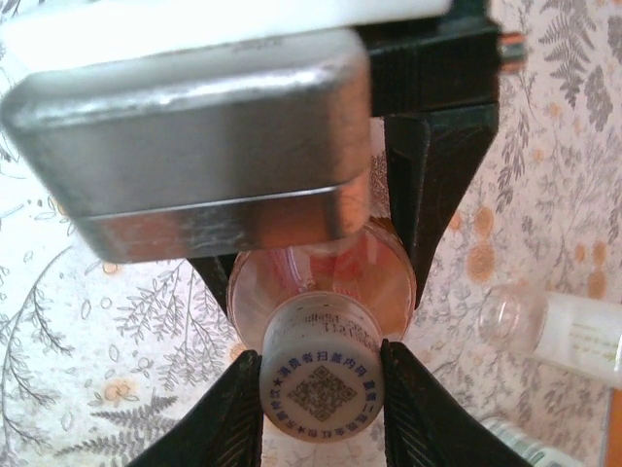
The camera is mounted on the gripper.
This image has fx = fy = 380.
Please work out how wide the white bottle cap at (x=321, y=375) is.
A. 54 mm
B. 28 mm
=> B. 28 mm
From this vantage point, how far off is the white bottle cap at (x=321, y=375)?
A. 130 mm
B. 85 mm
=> B. 85 mm
